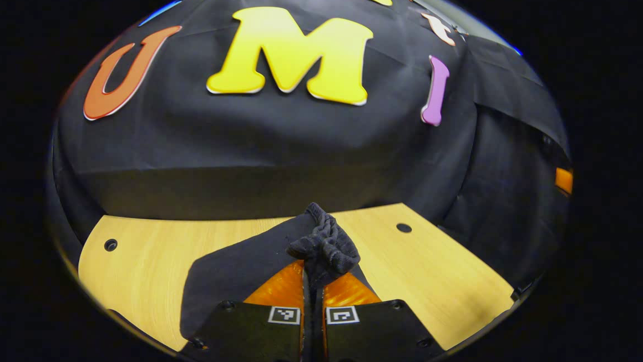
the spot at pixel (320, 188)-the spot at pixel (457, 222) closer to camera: spot at pixel (320, 188)
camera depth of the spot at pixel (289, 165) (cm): 41.8
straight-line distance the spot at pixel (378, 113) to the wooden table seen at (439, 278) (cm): 52.1
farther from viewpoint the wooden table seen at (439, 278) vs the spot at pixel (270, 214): spot at pixel (270, 214)
